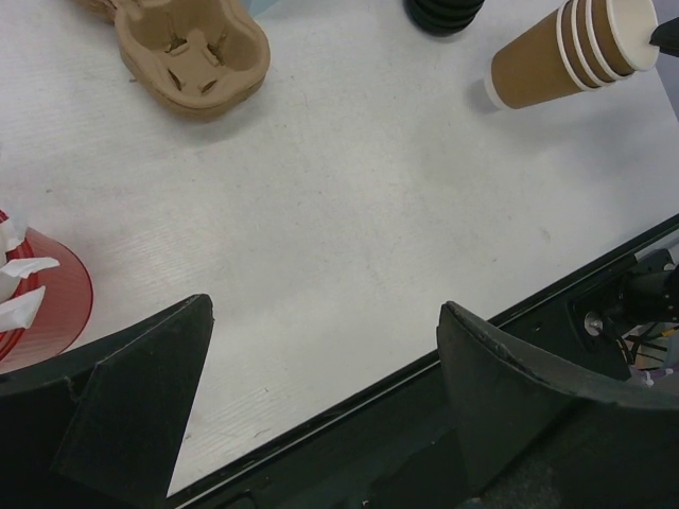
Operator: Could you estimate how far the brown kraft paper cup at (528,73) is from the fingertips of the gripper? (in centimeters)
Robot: The brown kraft paper cup at (528,73) is 37 cm away.
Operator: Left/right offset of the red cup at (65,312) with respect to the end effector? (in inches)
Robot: Maybe 7 in to the left.
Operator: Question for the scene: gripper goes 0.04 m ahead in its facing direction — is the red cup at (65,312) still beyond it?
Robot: Yes
